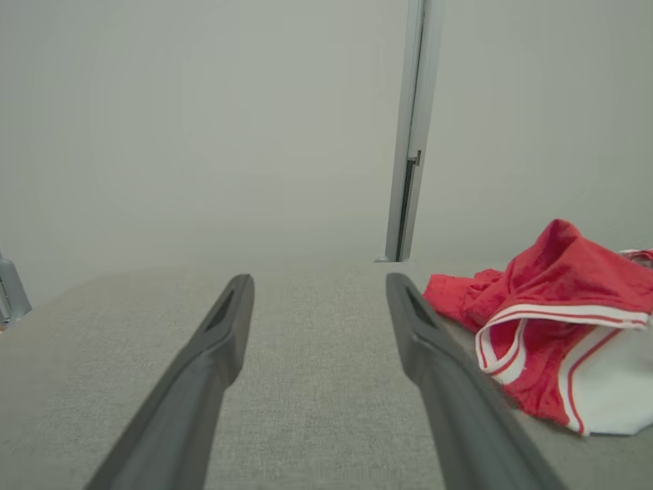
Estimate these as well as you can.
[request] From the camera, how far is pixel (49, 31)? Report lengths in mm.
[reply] Around 633 millimeters.
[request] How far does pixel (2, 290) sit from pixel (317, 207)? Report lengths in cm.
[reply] Around 85.4 centimeters.
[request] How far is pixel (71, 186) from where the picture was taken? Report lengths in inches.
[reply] Around 29.2 inches.
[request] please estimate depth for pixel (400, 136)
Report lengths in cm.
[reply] Around 73.9 centimeters.
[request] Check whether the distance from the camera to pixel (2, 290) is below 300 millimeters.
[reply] No.
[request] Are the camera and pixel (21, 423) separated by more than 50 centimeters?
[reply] No.
